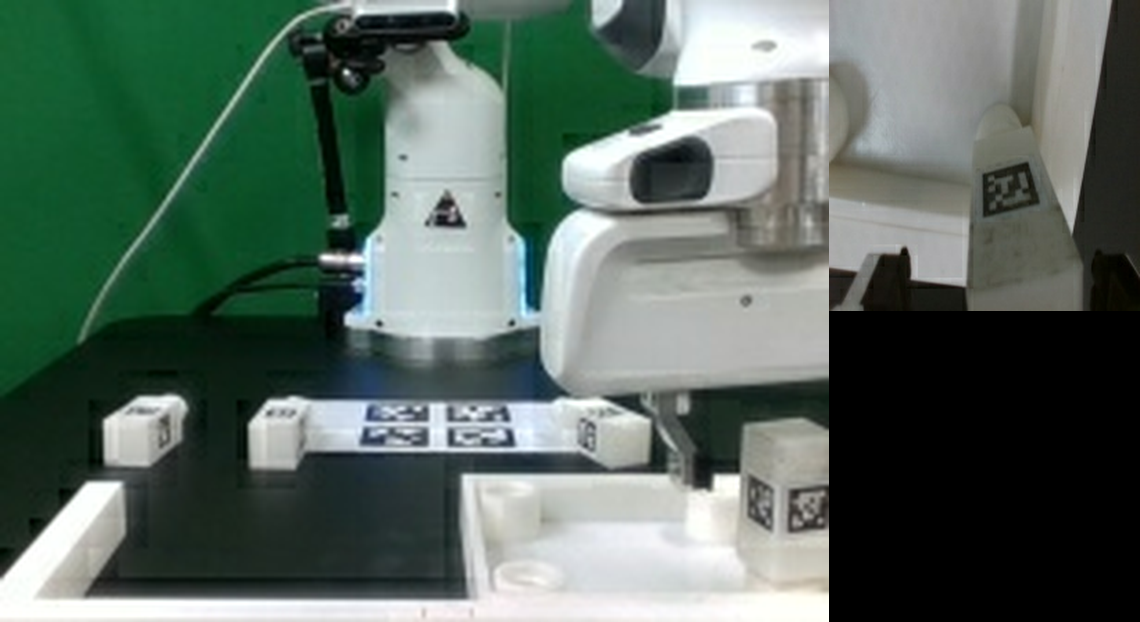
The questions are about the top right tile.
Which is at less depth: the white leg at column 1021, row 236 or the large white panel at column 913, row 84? white leg
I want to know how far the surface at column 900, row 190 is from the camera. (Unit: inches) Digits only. 5.4
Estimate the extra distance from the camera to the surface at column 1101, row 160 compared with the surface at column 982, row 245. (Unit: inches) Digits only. 3.5
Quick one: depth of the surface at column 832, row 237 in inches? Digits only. 5.0
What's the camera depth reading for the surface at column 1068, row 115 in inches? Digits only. 4.6
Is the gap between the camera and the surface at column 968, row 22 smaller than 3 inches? nope
